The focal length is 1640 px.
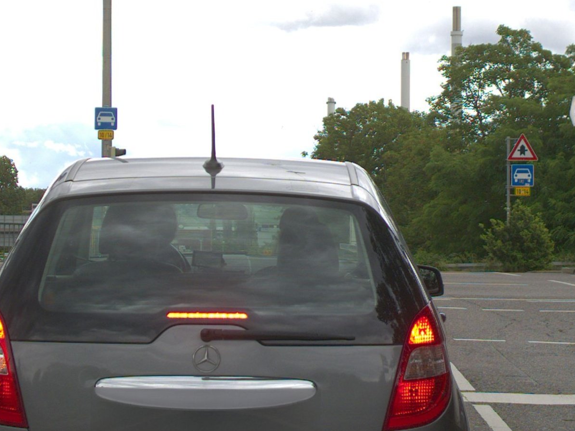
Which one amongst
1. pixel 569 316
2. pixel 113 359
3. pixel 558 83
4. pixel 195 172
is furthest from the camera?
pixel 558 83

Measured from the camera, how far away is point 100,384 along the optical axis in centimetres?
509

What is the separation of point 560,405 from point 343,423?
250 inches

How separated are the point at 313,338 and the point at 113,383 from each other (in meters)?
0.65

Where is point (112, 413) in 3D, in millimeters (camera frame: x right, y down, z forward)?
(-543, 611, 5103)

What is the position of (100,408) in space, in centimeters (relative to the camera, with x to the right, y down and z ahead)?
(-58, 60, 510)

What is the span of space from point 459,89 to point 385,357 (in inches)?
2743

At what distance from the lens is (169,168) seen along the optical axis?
18.7ft

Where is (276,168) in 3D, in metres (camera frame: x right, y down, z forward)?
(-0.04, -0.16, 5.74)

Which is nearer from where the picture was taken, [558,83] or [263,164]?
[263,164]

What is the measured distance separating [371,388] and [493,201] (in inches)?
2358

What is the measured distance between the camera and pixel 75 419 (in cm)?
508

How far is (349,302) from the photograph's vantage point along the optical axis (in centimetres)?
522

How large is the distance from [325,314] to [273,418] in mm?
363

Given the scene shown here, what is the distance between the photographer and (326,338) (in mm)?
5242

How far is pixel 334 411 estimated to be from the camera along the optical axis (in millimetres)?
5096

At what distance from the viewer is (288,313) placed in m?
5.16

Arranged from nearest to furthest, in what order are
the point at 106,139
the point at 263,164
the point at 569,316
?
the point at 263,164, the point at 569,316, the point at 106,139

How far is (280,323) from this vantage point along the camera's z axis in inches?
216

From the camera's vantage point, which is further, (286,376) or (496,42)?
(496,42)

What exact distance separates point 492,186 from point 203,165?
5569 cm

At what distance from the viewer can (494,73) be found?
7270cm

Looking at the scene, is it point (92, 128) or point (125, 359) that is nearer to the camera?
point (125, 359)
